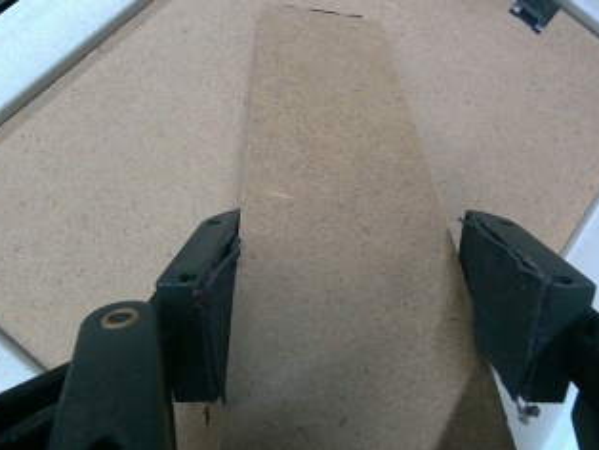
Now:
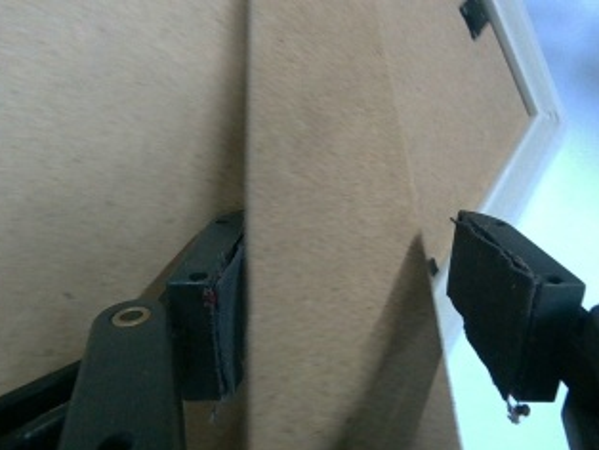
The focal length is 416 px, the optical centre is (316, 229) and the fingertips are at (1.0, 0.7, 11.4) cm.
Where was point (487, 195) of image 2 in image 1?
out of view
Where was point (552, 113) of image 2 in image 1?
out of view
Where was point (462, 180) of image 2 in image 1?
[556, 181]
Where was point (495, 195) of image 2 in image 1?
out of view
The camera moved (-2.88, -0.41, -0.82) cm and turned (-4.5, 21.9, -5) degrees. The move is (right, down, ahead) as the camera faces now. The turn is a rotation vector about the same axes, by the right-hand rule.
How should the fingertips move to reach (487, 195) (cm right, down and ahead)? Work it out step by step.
Same point in image 1: out of view, so can't triangulate
Depth by eye ≈ 18.1 cm
Right of the camera = (x - centre x) * depth / focal length = (487 - 316) * 18.1 / 416 = 7.4 cm
Down from the camera = (y - centre y) * depth / focal length = (195 - 229) * 18.1 / 416 = -1.5 cm
From the fingertips = (right, down, depth) - fingertips = (7.4, -1.5, 18.1) - (1.0, 0.7, 11.4) = (6.4, -2.2, 6.7) cm
Between the fingers? no
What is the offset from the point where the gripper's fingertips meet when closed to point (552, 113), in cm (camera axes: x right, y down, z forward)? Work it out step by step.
Same point in image 1: out of view, so can't triangulate
Depth by eye ≈ 21.0 cm
Right of the camera = (x - centre x) * depth / focal length = (552 - 316) * 21.0 / 416 = 11.9 cm
Down from the camera = (y - centre y) * depth / focal length = (113 - 229) * 21.0 / 416 = -5.9 cm
From the fingertips = (right, down, depth) - fingertips = (11.9, -5.9, 21.0) - (1.0, 0.7, 11.4) = (10.9, -6.6, 9.6) cm
Between the fingers? no
